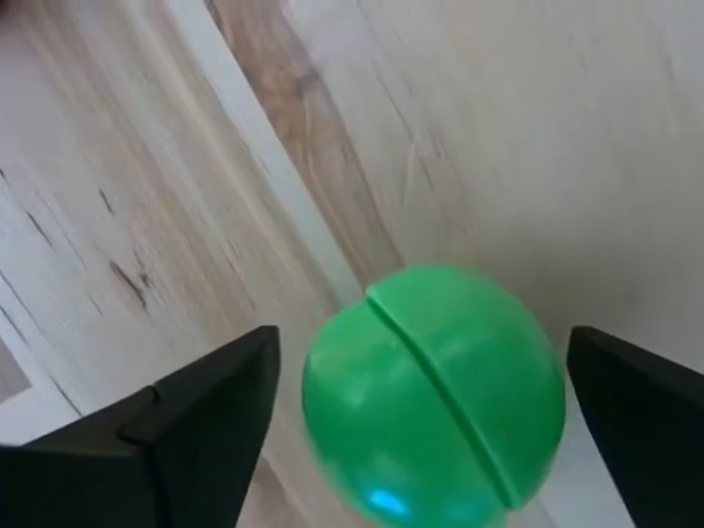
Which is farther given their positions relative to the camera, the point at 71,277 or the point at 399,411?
the point at 71,277

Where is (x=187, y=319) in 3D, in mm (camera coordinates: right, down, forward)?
(-43, 14, 128)

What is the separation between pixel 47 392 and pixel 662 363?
0.148m

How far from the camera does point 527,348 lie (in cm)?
8.5

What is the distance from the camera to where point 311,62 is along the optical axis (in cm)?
11.8

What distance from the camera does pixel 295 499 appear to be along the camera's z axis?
0.429 ft

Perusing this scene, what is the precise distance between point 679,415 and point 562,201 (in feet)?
0.202

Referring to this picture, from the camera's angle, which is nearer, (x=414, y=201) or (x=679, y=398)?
(x=679, y=398)

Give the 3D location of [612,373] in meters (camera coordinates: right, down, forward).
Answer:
(0.050, 0.021, 0.086)

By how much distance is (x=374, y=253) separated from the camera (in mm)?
122

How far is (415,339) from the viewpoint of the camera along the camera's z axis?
82mm

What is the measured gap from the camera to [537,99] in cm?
11.4

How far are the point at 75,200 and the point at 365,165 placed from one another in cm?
7.5

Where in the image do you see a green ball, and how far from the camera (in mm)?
(431,396), 80 mm

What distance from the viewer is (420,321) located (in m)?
0.084

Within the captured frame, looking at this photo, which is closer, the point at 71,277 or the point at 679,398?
the point at 679,398

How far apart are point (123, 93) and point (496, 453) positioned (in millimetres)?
119

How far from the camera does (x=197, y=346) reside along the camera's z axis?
12.9 cm
